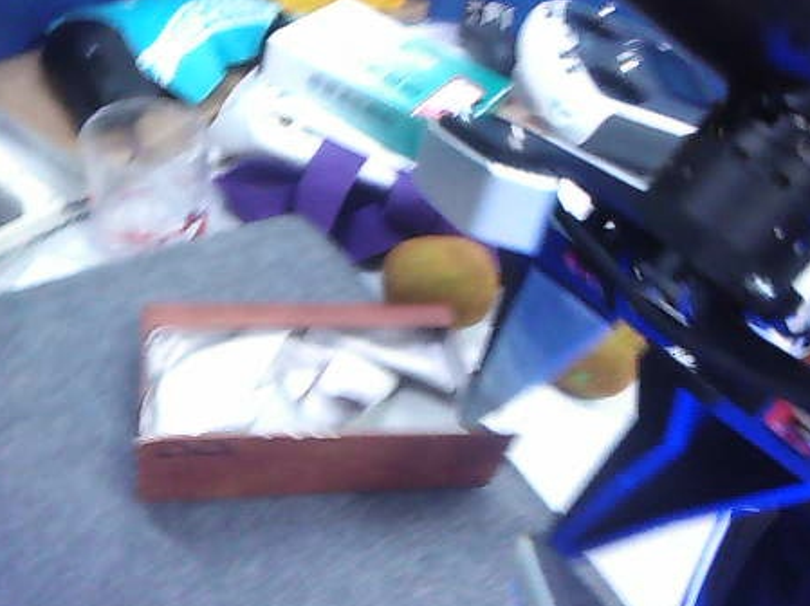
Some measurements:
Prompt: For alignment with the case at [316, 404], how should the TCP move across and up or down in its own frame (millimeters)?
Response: It's 9 mm right and 196 mm down in the gripper's frame.

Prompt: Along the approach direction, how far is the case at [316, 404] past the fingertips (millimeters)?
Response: Still 241 mm.

